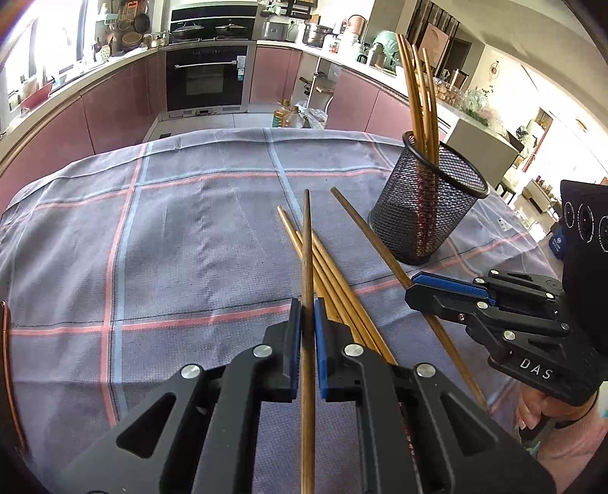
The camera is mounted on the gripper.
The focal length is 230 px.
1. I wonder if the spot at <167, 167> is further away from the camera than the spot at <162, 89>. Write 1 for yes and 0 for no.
0
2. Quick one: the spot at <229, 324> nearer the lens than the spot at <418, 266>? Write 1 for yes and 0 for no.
1
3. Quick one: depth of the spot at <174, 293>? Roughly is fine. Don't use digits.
fifteen centimetres
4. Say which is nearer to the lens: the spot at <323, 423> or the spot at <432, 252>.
the spot at <323, 423>
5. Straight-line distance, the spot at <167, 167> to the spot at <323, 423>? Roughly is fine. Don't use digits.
twenty-eight centimetres
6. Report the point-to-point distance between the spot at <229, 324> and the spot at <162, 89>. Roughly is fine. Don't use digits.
two hundred thirty-eight centimetres
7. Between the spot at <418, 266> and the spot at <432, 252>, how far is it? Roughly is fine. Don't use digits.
two centimetres
